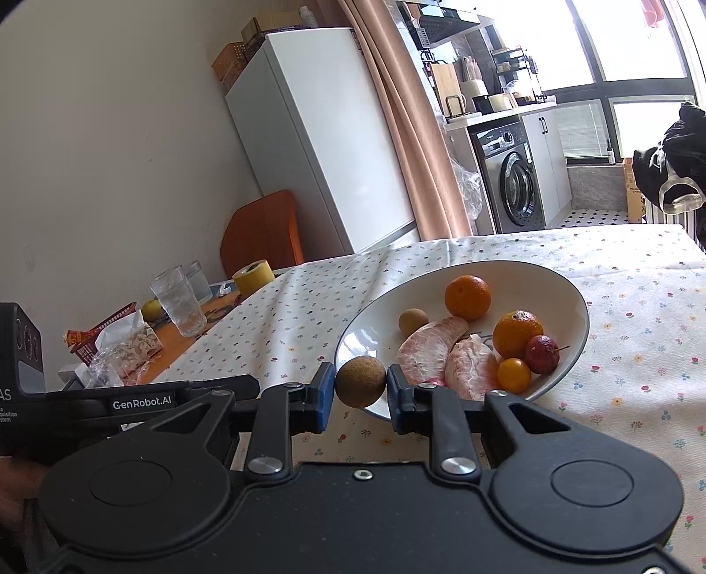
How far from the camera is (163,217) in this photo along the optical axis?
3.871 feet

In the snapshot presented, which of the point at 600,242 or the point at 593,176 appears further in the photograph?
the point at 593,176

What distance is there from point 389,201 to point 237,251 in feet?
2.181

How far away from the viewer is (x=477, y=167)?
146.7 centimetres

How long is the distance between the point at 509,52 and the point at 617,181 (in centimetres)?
133.4

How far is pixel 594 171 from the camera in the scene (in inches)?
76.87

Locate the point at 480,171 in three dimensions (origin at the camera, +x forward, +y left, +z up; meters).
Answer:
(1.503, -0.592, 0.603)

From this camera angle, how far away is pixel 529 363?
19.6cm

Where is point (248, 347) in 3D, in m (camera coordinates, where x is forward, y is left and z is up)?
(0.422, 0.154, -0.076)

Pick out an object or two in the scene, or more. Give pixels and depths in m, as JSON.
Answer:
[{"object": "plate", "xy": [578, 300], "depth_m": 0.210}, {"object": "round brown fruit", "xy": [360, 381], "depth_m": 0.121}, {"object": "stem", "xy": [564, 348], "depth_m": 0.192}]

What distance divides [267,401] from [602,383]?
0.215m

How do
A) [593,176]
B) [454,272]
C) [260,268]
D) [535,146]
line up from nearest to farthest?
1. [454,272]
2. [260,268]
3. [535,146]
4. [593,176]

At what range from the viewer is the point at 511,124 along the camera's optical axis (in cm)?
161.3

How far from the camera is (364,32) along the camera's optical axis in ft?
3.268

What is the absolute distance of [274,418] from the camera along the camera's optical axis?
76 mm

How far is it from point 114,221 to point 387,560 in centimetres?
146.2

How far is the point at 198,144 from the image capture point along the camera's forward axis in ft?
4.003

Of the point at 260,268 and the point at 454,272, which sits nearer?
the point at 454,272
